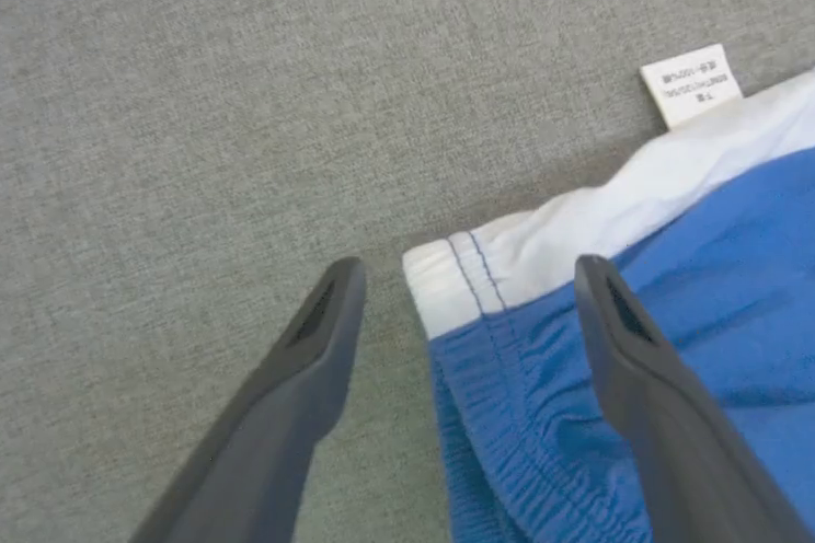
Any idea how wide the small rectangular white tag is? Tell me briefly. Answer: roughly 2.4 cm
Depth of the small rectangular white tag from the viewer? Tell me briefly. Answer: Close to 14.8 cm.
